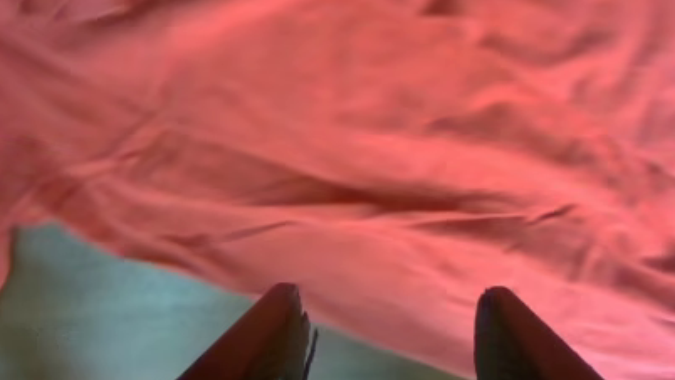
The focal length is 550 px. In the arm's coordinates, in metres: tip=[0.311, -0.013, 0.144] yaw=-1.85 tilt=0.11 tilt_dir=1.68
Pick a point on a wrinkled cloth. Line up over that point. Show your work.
Wrinkled cloth: at (444, 64)
Where the gripper would land: (426, 33)
Offset right in the image ≈ 0.008 m
Offset up in the image ≈ -0.014 m
Image right, in the arm's axes = (cos(yaw), sin(yaw)) = (cos(-1.85), sin(-1.85)) = (-0.276, -0.961)
Image up, in the arm's axes = (-sin(yaw), cos(yaw)) = (0.961, -0.276)
Move = offset right × image right + offset up × image up = 0.008 × (-0.276, -0.961) + (-0.014) × (0.961, -0.276) = (-0.016, -0.004) m
Target = tip + move = (0.311, -0.013) + (-0.016, -0.004) = (0.295, -0.017) m
Distance to move = √((-0.016)² + (-0.004)²) = 0.016 m
Lined up before the move (within 0.02 m)? 0.016 < 0.02, so yes
